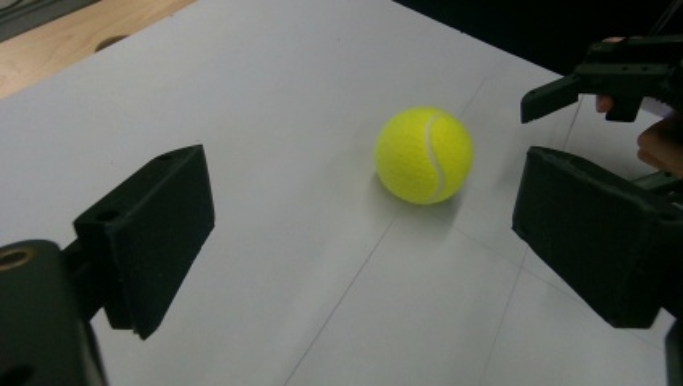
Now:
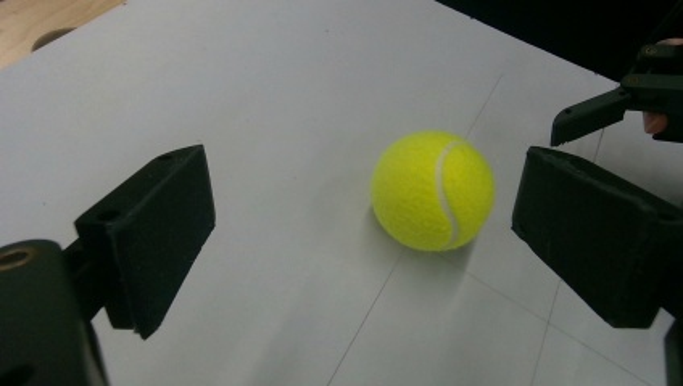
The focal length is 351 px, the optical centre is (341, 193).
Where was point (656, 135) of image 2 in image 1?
[607, 116]
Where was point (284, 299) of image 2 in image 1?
[303, 239]
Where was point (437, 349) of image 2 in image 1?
[427, 282]
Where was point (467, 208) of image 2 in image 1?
[450, 161]
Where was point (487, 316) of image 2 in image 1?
[469, 259]
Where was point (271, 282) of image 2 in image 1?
[292, 226]
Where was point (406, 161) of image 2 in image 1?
[402, 125]
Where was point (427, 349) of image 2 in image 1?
[419, 281]
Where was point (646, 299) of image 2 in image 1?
on the gripper
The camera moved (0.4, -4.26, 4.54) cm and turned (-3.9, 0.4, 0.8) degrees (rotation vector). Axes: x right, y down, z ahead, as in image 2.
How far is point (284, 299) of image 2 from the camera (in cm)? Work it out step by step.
In image 1: (303, 239)
Lens distortion: small
With the camera's turn undone = (303, 239) rotated by (3.9, -0.4, -0.8) degrees = (301, 215)
Parallax in y = 215 − 299 = -84 px
Pixels from centre = 215 − 193 = 22 px
Depth = (focal length × move down − pixels from centre × move ahead) ÷ parallax = (351 × (-4.26) − 22 × 4.54) ÷ (-84) = (-1495.26 − 99.88) ÷ (-84) = -1595.14 ÷ (-84) = 19.0 cm
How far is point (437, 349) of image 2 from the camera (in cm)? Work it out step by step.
In image 1: (427, 282)
Lens distortion: small
With the camera's turn undone = (427, 282) rotated by (3.9, -0.4, -0.8) degrees = (424, 256)
Parallax in y = 256 − 349 = -93 px
Pixels from centre = 256 − 193 = 63 px
Depth = (focal length × move down − pixels from centre × move ahead) ÷ parallax = (351 × (-4.26) − 63 × 4.54) ÷ (-93) = (-1495.26 − 286.02) ÷ (-93) = -1781.28 ÷ (-93) = 19.2 cm
